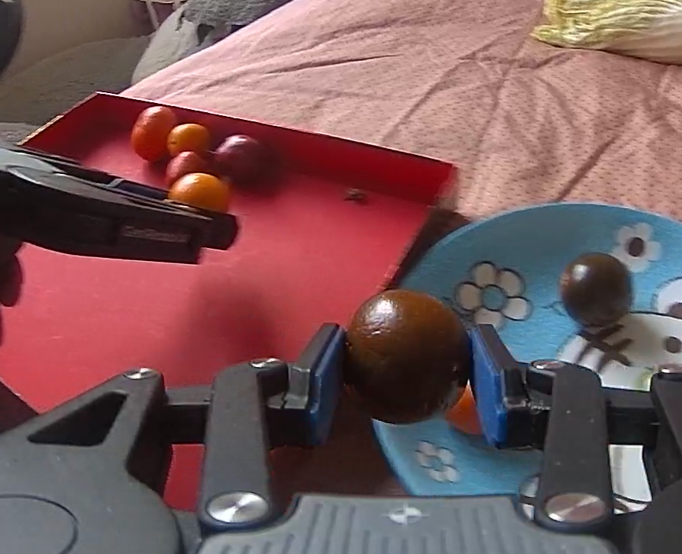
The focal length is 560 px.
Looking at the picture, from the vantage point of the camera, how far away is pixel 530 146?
1.211ft

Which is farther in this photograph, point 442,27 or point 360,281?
point 442,27

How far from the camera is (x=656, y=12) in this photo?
1.299 ft

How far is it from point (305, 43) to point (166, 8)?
955 mm

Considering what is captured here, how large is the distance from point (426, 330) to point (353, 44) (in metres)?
0.443

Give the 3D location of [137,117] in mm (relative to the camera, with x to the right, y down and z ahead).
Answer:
(-173, -128, 444)

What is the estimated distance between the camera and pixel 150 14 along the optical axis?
4.280 feet

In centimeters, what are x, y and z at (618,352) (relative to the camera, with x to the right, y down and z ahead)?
(13.4, 4.0, 25.5)

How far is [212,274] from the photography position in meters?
0.327

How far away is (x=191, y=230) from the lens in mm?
217

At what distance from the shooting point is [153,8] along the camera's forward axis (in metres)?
1.287

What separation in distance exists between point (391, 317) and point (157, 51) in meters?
1.075

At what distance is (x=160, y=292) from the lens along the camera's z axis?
0.322 meters

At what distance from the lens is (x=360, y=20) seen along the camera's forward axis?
0.535 meters

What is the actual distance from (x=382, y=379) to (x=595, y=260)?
0.169 metres

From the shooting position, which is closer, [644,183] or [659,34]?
[644,183]

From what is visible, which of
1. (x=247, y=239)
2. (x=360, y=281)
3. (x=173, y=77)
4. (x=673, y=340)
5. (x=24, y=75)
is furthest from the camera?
(x=24, y=75)

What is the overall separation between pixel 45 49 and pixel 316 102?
108.3cm

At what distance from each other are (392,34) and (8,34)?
17.19 inches

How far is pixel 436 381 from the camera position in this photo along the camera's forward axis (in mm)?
131

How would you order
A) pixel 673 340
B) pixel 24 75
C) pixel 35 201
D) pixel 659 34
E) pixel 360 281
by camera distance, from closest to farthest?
pixel 35 201
pixel 673 340
pixel 360 281
pixel 659 34
pixel 24 75

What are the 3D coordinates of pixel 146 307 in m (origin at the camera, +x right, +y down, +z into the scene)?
(-0.112, 0.019, 0.315)

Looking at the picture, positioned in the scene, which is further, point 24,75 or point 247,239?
point 24,75
